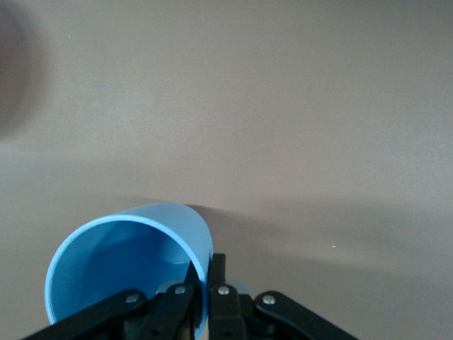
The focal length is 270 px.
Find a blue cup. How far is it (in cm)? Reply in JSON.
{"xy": [140, 248], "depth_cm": 20.6}
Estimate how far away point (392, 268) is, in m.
0.222
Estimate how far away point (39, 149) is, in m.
0.243
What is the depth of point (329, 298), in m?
0.227
